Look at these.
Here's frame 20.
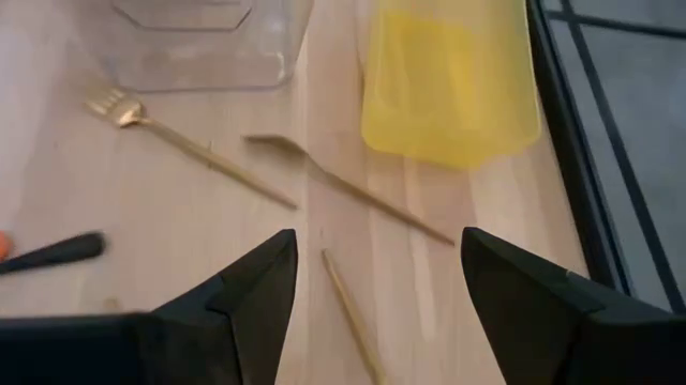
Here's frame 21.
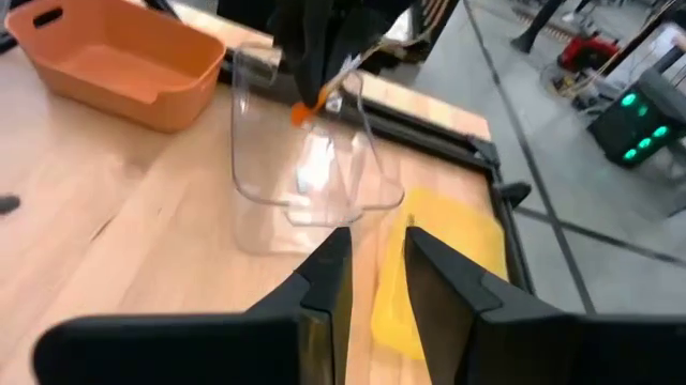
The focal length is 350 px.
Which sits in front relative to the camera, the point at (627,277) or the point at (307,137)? the point at (307,137)
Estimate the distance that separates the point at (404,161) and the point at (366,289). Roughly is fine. 25 cm
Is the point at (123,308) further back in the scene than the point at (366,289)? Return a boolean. false
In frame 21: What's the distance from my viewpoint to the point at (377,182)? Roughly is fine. 51 cm
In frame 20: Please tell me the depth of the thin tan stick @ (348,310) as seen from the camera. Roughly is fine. 24 cm
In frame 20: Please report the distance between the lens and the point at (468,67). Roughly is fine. 35 cm
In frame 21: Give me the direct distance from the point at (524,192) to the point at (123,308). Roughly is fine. 56 cm
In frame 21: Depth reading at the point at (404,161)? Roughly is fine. 56 cm
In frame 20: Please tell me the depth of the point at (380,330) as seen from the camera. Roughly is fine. 24 cm
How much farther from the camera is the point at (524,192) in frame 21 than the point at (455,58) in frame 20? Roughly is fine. 21 cm
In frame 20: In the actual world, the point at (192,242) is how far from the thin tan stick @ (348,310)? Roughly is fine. 12 cm
